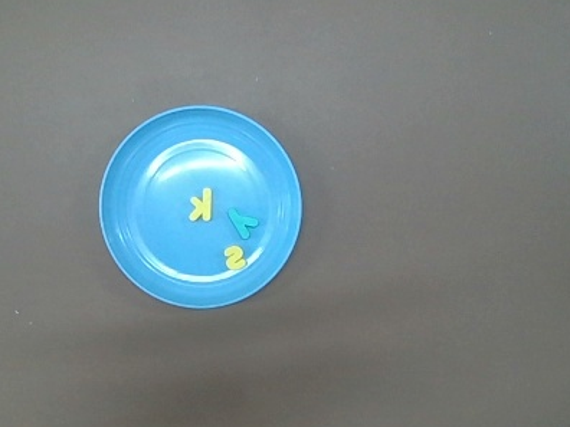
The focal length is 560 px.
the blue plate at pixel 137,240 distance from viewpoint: 55 cm
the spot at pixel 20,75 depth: 54 cm
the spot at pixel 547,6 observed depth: 59 cm
